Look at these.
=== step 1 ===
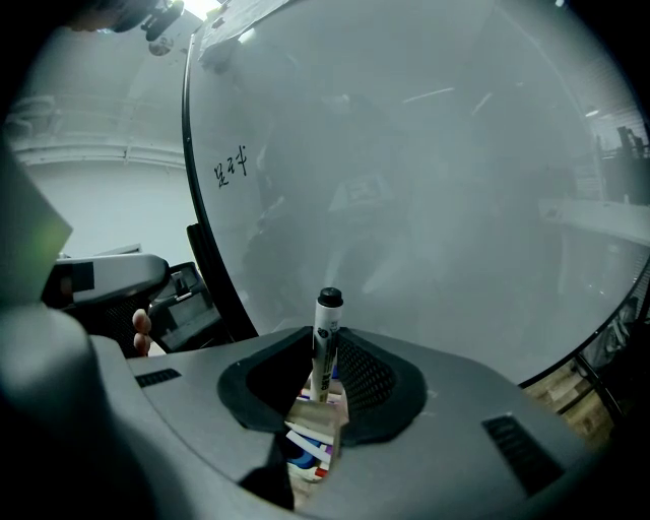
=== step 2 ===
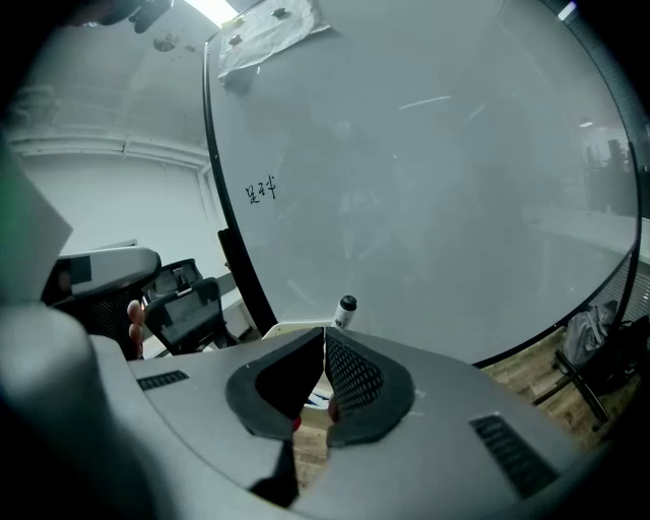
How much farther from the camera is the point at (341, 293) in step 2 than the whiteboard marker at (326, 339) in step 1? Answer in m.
0.089
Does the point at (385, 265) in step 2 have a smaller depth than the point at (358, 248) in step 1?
no
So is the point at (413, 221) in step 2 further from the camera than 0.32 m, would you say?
no
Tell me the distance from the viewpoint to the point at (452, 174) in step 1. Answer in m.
0.069
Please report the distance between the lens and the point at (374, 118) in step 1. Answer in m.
0.075
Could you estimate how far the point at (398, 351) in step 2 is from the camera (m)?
0.071
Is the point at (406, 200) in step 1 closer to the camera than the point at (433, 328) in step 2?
yes
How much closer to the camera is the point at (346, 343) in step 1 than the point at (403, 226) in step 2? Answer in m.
0.058
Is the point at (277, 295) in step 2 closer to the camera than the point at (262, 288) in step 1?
no
